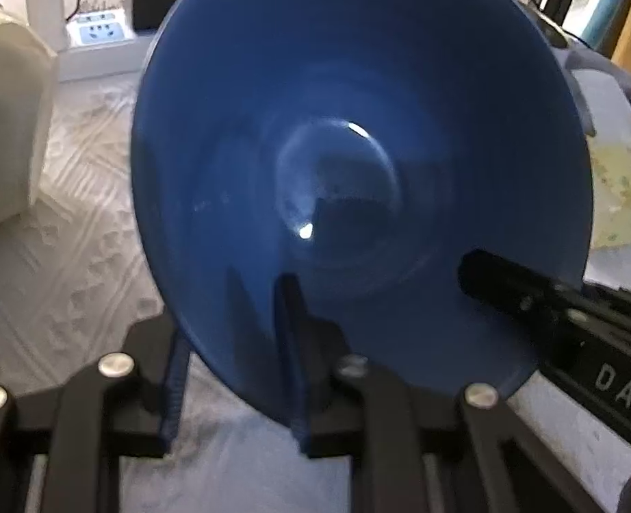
1. Where in the image can you see the blue plate?
(356, 179)
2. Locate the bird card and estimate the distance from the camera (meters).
I don't see any bird card in this image.
